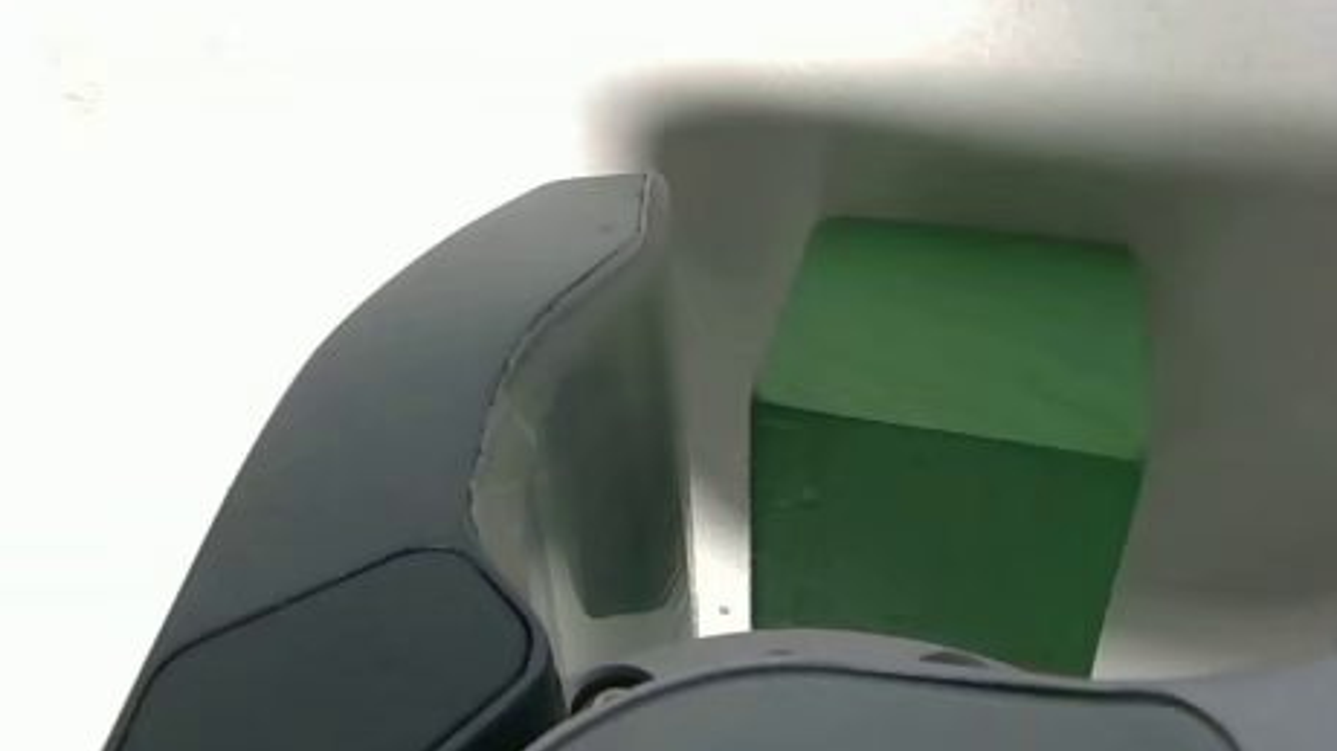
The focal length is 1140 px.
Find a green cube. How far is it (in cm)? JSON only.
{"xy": [949, 398], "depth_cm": 11.8}
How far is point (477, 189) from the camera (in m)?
0.163
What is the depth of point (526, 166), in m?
0.158
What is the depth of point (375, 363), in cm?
9.2
